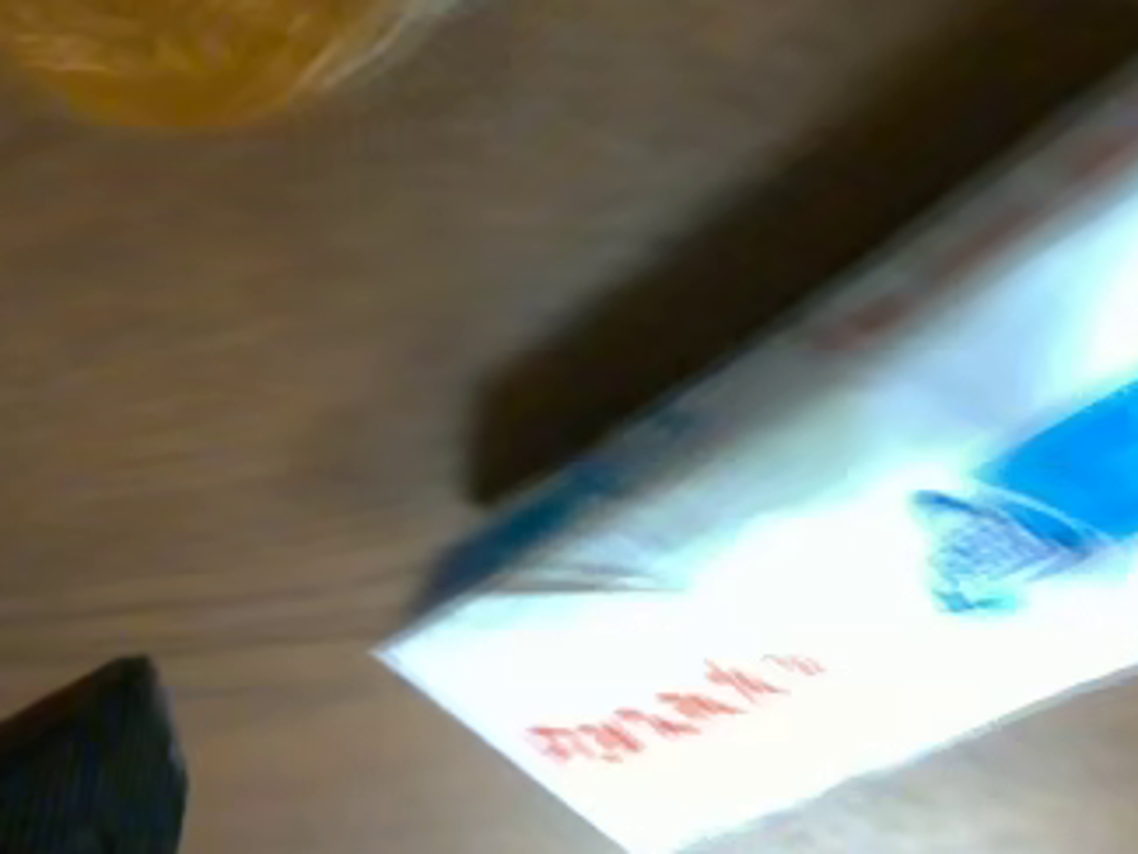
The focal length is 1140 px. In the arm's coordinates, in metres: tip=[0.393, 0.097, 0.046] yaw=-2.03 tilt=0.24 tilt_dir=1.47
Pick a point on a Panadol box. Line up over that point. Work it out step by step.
Panadol box: pixel (1136, 414)
Going straight down, the gripper lands at: (787, 515)
Offset right in the picture ~ 0.031 m
Offset up in the picture ~ 0.018 m
Picture right, in the arm's axes = (cos(yaw), sin(yaw)) = (cos(-2.03), sin(-2.03)) = (-0.443, -0.896)
Picture up, in the arm's axes = (-sin(yaw), cos(yaw)) = (0.896, -0.443)
Move = offset right * picture right + offset up * picture up = 0.031 * (-0.443, -0.896) + 0.018 * (0.896, -0.443) = (0.002, -0.036) m
Target = tip + move = (0.393, 0.097) + (0.002, -0.036) = (0.395, 0.061) m
Length of the move = sqrt(0.002**2 + (-0.036)**2) = 0.036 m
Lined up already (within 0.02 m)? 0.036 >= 0.02, so no
